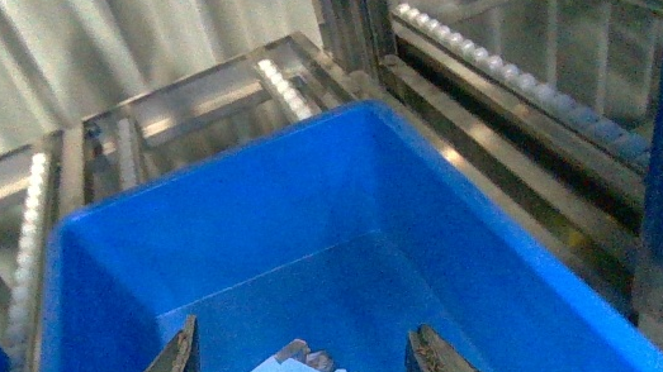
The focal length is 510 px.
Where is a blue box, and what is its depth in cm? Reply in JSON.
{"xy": [332, 233], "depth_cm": 61.9}
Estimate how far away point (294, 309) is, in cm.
56.8
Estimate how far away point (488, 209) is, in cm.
37.2
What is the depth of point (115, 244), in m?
0.557
